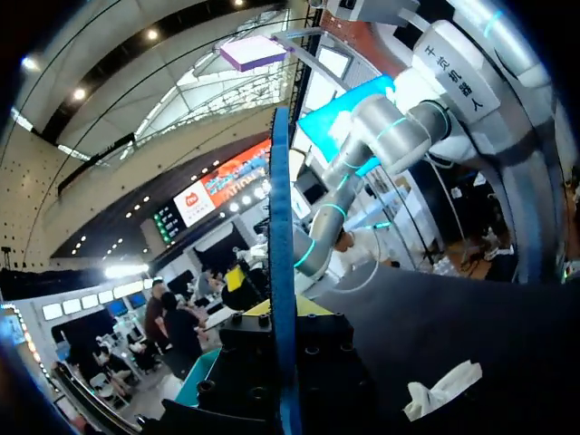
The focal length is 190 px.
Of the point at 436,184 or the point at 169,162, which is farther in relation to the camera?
the point at 169,162

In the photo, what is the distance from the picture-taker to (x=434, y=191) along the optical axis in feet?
5.045

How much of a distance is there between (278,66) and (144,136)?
4.093 metres

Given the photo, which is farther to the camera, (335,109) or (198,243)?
(198,243)

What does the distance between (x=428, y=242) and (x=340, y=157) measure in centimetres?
180.8

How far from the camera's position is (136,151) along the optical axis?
3823 millimetres

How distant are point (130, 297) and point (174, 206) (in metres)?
3.746

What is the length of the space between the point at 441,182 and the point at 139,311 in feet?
25.222

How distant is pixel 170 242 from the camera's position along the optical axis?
5.973 m

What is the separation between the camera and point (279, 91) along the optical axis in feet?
15.940

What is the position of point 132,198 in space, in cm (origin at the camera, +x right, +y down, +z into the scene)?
(-517.3, -77.0, 480.5)

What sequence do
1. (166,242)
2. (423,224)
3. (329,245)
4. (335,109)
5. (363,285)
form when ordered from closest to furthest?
(329,245)
(363,285)
(335,109)
(423,224)
(166,242)

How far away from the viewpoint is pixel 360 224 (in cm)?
209.6

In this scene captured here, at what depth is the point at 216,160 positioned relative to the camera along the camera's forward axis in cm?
612.4

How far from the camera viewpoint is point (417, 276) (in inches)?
22.33

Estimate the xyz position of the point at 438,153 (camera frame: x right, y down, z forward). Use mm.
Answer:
(503, -230, 467)

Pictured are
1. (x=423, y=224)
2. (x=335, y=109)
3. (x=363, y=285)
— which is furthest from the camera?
(x=423, y=224)

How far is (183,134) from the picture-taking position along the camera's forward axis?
4.535 metres

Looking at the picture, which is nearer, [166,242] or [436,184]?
[436,184]

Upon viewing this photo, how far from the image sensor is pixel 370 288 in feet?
2.412

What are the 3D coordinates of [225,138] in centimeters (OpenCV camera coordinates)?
(-194.1, -258.3, 529.1)

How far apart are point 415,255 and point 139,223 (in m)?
8.171

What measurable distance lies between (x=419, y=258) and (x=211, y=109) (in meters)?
5.739
